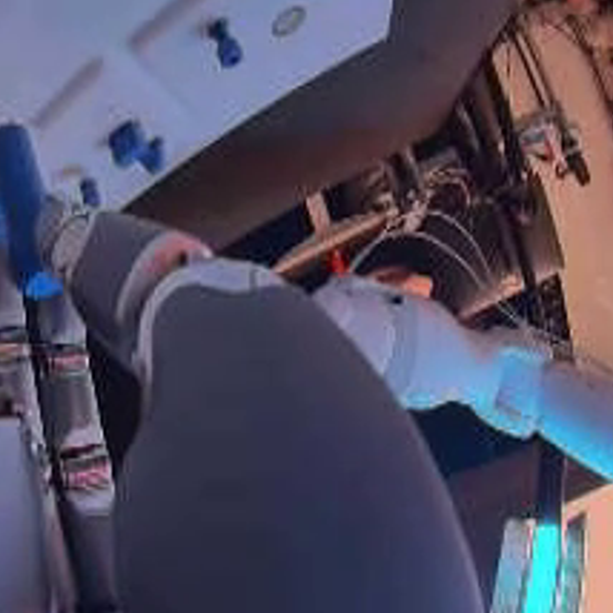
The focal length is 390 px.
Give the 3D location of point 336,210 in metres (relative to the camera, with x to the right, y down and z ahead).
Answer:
(0.143, -0.340, 1.785)

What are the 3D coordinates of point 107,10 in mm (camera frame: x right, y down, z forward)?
(-80, -115, 148)

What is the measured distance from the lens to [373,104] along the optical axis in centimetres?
46.3

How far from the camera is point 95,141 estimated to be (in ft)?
0.74

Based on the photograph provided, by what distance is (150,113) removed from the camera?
0.24 meters

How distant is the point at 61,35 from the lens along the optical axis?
141 mm

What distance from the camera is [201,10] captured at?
0.591 ft

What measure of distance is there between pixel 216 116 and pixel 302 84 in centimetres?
8.2

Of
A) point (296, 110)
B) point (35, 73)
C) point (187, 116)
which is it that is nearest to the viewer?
point (35, 73)

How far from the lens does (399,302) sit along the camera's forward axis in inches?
18.13

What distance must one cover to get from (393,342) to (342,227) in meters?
1.30

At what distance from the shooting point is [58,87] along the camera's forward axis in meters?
0.17

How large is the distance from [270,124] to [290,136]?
58mm

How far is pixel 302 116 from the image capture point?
39.3 centimetres

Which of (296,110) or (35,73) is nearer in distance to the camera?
(35,73)

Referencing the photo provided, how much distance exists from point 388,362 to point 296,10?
29.8 cm

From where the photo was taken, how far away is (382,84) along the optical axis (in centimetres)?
41.8

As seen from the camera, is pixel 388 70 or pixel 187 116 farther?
pixel 388 70

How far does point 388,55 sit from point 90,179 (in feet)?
0.94

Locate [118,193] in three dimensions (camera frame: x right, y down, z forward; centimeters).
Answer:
(-16.0, -8.6, 31.5)

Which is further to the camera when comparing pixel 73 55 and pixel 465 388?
pixel 465 388

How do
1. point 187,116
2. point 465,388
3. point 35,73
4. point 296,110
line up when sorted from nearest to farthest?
point 35,73 → point 187,116 → point 296,110 → point 465,388

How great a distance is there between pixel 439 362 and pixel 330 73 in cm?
28.5
